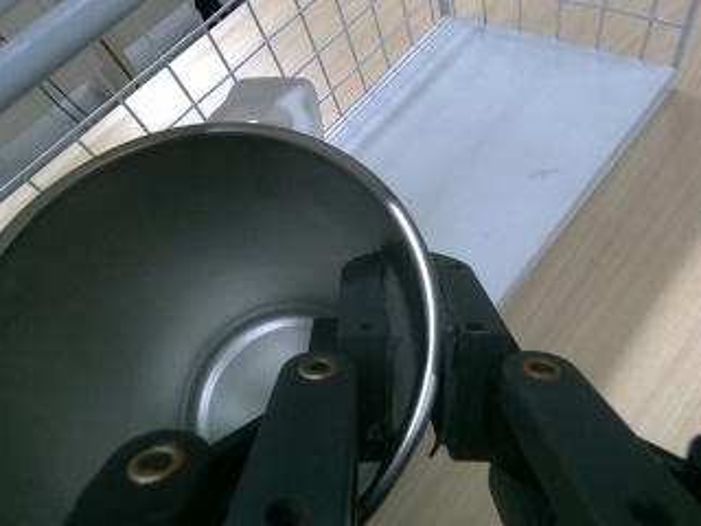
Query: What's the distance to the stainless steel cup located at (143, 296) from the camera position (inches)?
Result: 6.2 inches
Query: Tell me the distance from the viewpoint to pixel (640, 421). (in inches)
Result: 7.2 inches
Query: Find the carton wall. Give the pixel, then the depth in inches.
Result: not in frame
